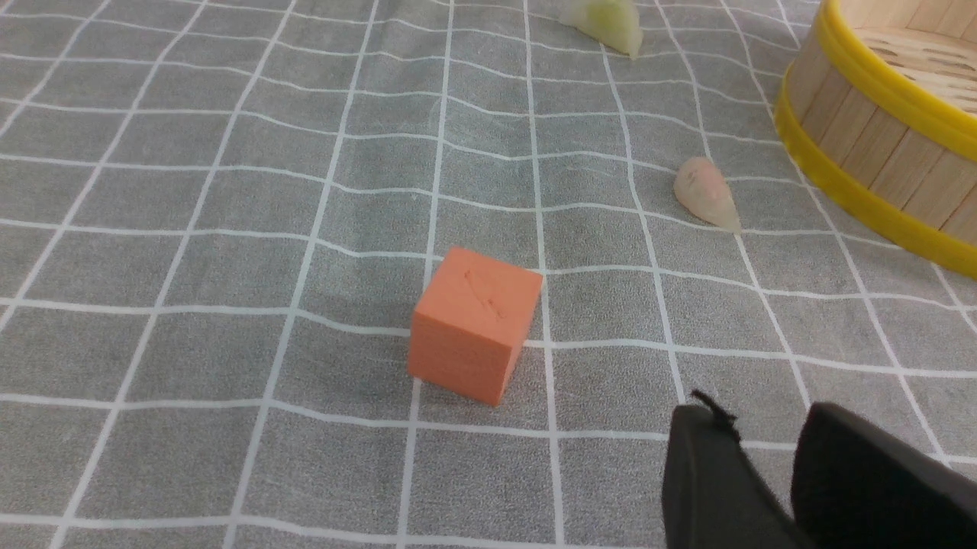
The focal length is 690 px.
1. To separate the steamer from the pinkish dumpling by inserting the gripper between them, on which side of the steamer does it enter in the image, right or left?
Left.
2. If the picture were flipped upside down, would the pinkish dumpling be above the orange cube at (473, 323)?
No.
3. If the camera moved only as far as the pinkish dumpling is away, would it still fall short of the orange cube at (473, 323)?
No.
4. If y coordinates were measured upward from the bottom edge of the photo, which of the orange cube at (473, 323) or the steamer would have the smaller y?
The orange cube.
5. To bring the camera into contact with one of the orange cube at (473, 323) or the pinkish dumpling, which needs less travel?
The orange cube.
6. Seen from the camera, which direction should I sweep my arm to get from the pinkish dumpling over to the steamer: right or left?
Right.
